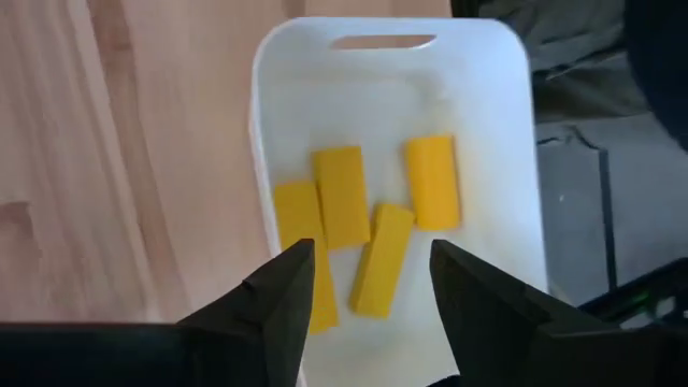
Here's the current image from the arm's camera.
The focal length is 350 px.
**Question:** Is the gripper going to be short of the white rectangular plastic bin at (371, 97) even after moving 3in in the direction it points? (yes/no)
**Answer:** Yes.

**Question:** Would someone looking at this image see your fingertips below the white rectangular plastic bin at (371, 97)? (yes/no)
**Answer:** Yes.

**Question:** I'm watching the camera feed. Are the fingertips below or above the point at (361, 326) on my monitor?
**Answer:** Above.

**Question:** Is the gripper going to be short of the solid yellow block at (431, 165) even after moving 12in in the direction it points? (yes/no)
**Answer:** No.

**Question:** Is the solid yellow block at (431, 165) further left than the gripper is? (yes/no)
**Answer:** No.

